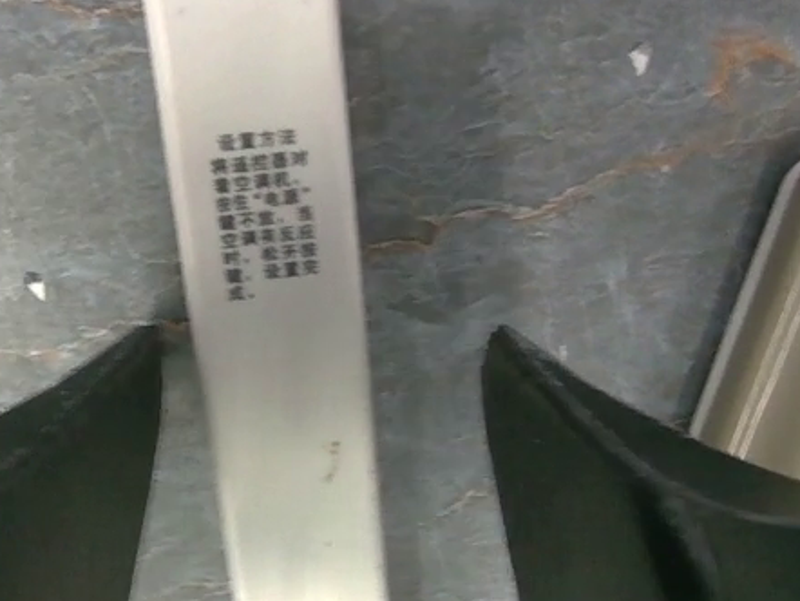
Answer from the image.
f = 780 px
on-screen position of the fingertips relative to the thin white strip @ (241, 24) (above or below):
below
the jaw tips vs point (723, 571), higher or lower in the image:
higher
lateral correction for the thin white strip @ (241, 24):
left
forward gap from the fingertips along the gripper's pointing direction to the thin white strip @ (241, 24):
1.8 centimeters
